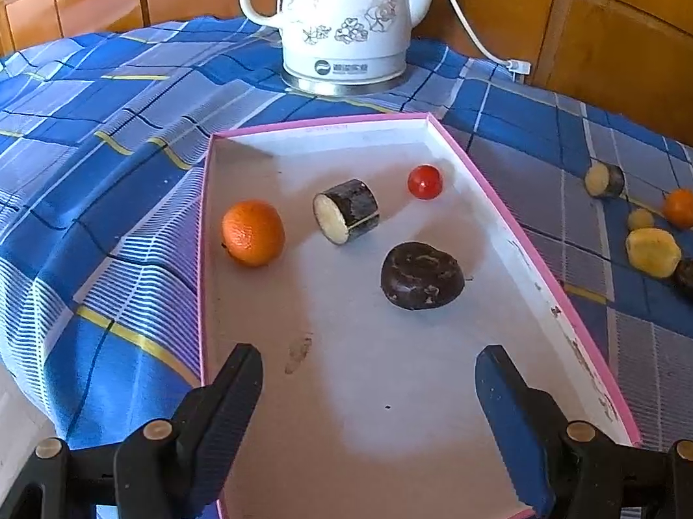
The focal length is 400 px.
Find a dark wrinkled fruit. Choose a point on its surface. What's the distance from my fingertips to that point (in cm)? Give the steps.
Where the fingertips would meet: at (366, 348), depth ≈ 13.1 cm
Dark wrinkled fruit: at (422, 277), depth ≈ 21.0 cm
Ahead = object depth - fingertip depth = 21.0 - 13.1 = 7.9 cm
Right of the fingertips ≈ 3.0 cm
Down from the fingertips ≈ -1.7 cm
Distance = √(ahead² + right² + down²) = √(7.9² + 3.0² + (-1.7)²) = 8.6 cm
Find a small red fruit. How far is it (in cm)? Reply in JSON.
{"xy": [426, 180], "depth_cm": 28.3}
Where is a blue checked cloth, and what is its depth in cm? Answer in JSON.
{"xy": [54, 191], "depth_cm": 27.1}
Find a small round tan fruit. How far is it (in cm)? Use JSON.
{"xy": [639, 217], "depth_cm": 29.3}
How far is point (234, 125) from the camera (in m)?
0.356
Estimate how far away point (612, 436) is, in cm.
15.8
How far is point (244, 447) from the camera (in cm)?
16.4
